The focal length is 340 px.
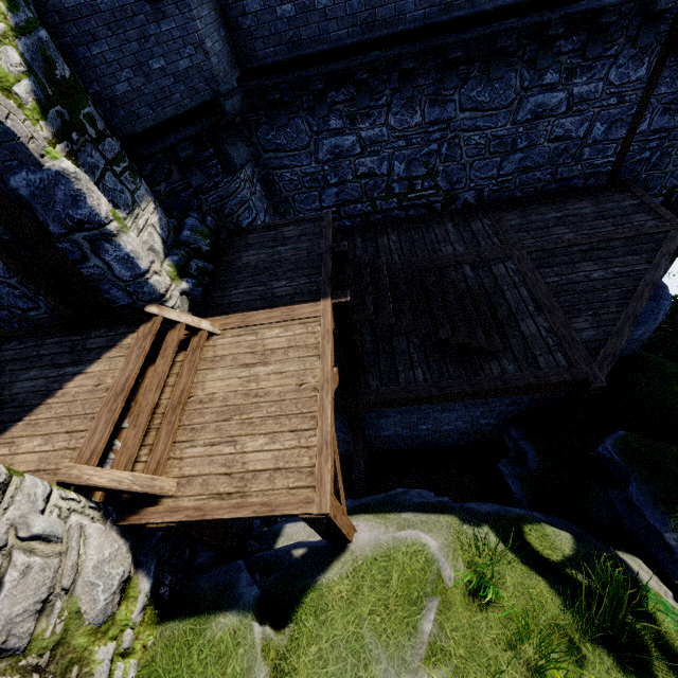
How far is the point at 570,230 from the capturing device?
28.4 feet

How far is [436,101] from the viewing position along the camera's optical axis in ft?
26.6

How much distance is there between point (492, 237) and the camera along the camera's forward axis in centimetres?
903

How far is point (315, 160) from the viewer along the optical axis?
9078 millimetres

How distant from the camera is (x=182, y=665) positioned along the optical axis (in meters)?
3.35

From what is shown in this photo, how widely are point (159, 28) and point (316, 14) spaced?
314cm

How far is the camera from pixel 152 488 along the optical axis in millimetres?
3869

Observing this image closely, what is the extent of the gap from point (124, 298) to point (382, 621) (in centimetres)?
555

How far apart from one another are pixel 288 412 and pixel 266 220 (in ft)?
21.7

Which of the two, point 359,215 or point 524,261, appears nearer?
point 524,261

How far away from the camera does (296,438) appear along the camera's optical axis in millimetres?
4113

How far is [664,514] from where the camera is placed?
5289mm

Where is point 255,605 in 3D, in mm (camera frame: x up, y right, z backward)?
(-2961, -924, -3768)

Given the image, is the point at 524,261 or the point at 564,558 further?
the point at 524,261

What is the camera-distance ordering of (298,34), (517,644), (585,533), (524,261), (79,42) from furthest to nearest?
(524,261)
(298,34)
(585,533)
(79,42)
(517,644)

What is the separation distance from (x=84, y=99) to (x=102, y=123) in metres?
0.32

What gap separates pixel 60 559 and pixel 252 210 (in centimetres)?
735

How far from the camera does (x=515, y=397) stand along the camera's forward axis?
7.54 metres

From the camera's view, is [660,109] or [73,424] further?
[660,109]

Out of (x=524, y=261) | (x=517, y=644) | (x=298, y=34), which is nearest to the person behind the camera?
(x=517, y=644)

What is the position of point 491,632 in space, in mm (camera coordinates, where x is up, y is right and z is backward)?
(-3431, 1774, -3957)

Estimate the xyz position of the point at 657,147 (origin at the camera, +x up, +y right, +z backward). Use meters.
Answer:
(5.06, 8.42, -8.97)

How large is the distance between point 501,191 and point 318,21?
630 centimetres
